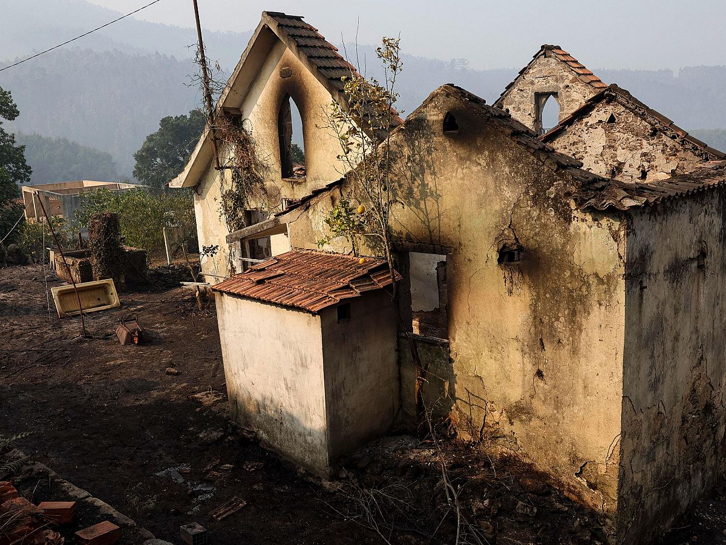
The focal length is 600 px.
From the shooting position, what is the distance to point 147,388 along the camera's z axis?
11.7 metres

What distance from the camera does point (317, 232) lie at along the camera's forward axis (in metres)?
9.02

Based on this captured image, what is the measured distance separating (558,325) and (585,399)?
82 centimetres

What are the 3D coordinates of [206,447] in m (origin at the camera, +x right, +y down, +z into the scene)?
(-2.33, 2.61, 9.09)

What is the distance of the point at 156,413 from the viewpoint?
414 inches

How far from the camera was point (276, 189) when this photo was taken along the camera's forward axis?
14.1 m

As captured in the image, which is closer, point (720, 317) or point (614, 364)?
point (614, 364)

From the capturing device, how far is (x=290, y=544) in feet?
22.2

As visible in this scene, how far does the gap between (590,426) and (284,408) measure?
4.03 m

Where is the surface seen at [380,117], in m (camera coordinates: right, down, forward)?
(0.25, -2.24, 8.72)

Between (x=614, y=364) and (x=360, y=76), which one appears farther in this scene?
(x=360, y=76)

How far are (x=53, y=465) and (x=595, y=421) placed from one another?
24.3 feet

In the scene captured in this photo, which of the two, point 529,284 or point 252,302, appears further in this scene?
point 252,302

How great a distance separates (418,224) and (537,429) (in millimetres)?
2865

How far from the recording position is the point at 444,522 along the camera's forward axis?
6.68 meters

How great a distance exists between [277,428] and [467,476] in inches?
110

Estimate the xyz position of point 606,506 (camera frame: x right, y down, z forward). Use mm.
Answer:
(2536, 2433, 6208)

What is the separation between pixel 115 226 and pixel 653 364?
17.0 m

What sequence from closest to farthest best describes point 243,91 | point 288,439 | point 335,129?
point 288,439 < point 335,129 < point 243,91

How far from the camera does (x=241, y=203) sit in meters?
15.0

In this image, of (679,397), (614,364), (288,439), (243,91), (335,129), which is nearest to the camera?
(614,364)

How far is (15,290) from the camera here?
1955 centimetres

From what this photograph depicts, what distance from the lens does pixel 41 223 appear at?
28083 mm
